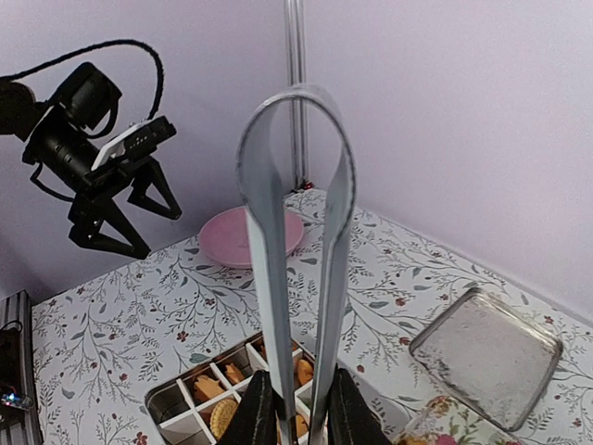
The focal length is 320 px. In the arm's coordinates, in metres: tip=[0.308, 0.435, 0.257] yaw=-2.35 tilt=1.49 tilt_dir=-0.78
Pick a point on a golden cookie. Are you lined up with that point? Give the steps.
Golden cookie: at (223, 413)
Where the gripper would land if it went straight down: (301, 381)
Gap right in the picture ≈ -0.084 m
Gap up in the picture ≈ 0.078 m (measured in the arm's xy plane; from this camera angle, the point appears below the landing spot)
Picture right, in the arm's axes = (cos(yaw), sin(yaw)) = (cos(-2.35), sin(-2.35)) = (-0.703, -0.711)
Picture up, in the arm's axes = (-sin(yaw), cos(yaw)) = (0.711, -0.703)
Move = gap right * picture right + gap up * picture up = -0.084 * (-0.703, -0.711) + 0.078 * (0.711, -0.703) = (0.115, 0.005) m
Target = tip + move = (0.308, 0.435) + (0.115, 0.005) = (0.423, 0.440) m
Distance to move = sqrt(0.115^2 + 0.005^2) = 0.115 m
Lined up (within 0.02 m)? 0.115 >= 0.02, so no
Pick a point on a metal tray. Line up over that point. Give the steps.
Metal tray: at (495, 361)
Where the gripper would land if it went straight down: (301, 381)
Gap right in the picture ≈ 0.246 m
Gap up in the picture ≈ 0.137 m
Picture right, in the arm's axes = (cos(yaw), sin(yaw)) = (cos(-2.35), sin(-2.35)) = (-0.703, -0.711)
Picture up, in the arm's axes = (-sin(yaw), cos(yaw)) = (0.711, -0.703)
Move = gap right * picture right + gap up * picture up = 0.246 * (-0.703, -0.711) + 0.137 * (0.711, -0.703) = (-0.076, -0.271) m
Target = tip + move = (0.308, 0.435) + (-0.076, -0.271) = (0.232, 0.164) m
Distance to move = sqrt((-0.076)^2 + (-0.271)^2) = 0.281 m
Lined up already (within 0.02 m)? 0.281 >= 0.02, so no
